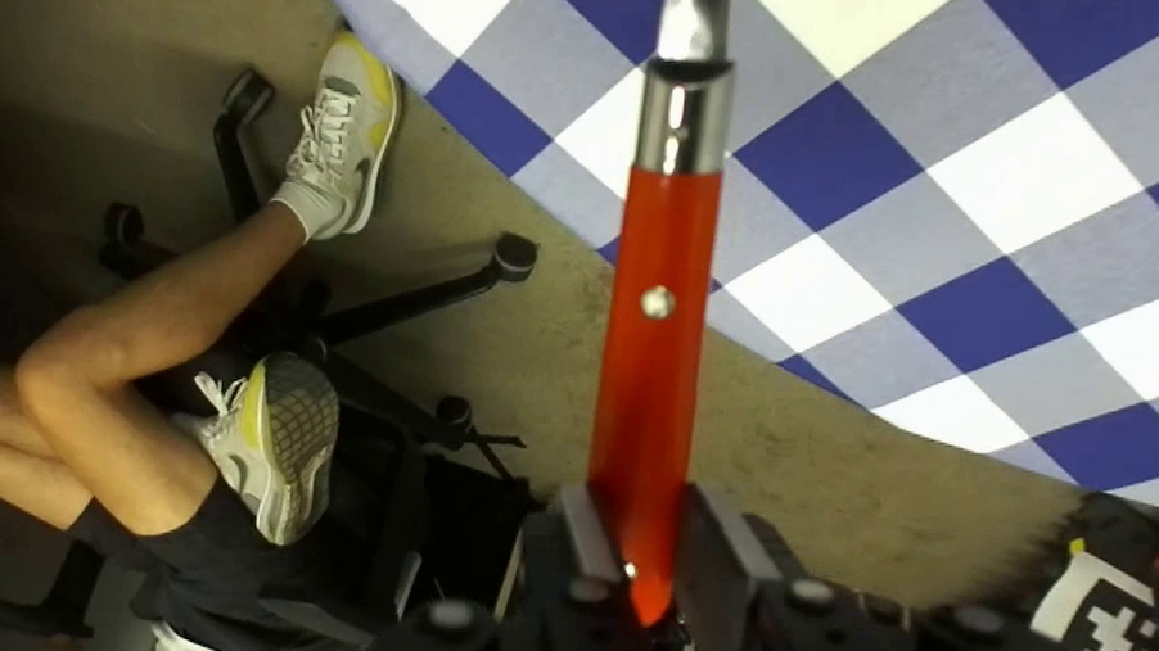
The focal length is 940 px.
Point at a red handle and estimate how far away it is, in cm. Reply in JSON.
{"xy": [650, 351], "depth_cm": 15.2}
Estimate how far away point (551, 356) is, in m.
1.650
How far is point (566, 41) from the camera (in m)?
0.310
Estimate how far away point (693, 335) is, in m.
0.153
